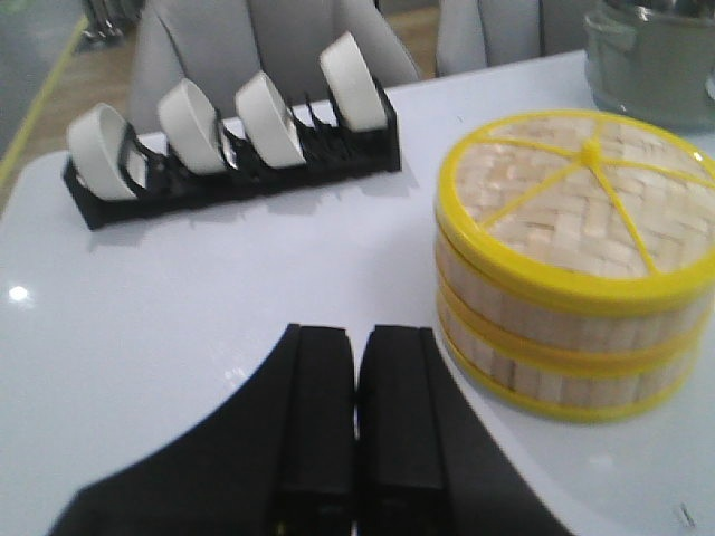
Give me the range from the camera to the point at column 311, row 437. 3.2 inches
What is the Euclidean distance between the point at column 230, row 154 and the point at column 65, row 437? 14.8 inches
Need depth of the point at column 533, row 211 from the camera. 15.1 inches
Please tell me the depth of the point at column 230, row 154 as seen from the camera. 27.6 inches
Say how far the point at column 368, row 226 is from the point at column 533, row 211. 10.8 inches
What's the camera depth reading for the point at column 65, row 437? 18.0 inches
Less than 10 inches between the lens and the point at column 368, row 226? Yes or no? No
